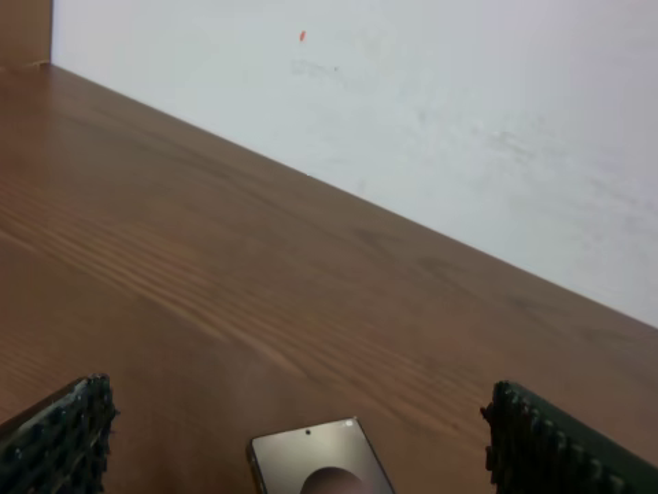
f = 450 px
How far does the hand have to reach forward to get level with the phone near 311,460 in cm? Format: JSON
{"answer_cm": 10.5}
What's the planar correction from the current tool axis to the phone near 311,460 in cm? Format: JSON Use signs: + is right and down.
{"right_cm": 0.2, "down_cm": 15.0}
